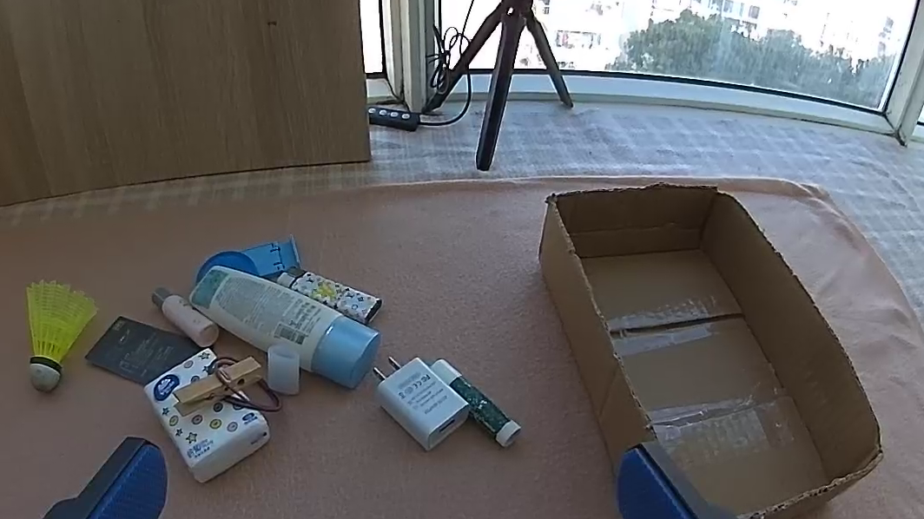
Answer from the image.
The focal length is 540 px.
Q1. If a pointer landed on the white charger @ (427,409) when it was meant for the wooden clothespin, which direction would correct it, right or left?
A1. left

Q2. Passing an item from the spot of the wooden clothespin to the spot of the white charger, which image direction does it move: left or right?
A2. right

